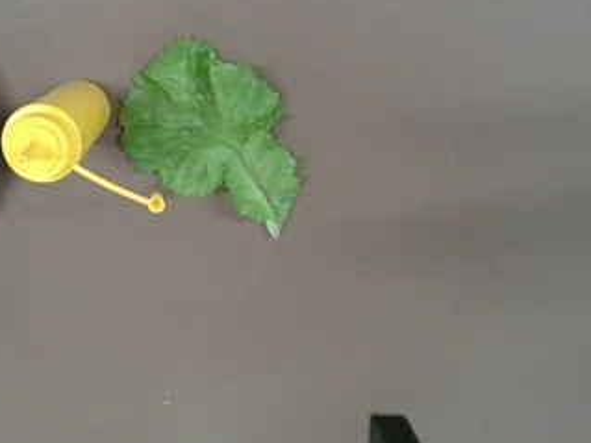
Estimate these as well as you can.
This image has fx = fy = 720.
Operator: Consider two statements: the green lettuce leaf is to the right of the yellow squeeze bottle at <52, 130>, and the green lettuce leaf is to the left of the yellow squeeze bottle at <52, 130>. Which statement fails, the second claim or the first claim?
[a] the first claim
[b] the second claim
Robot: [b]
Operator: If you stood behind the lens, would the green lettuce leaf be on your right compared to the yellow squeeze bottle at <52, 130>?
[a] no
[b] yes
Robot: [b]
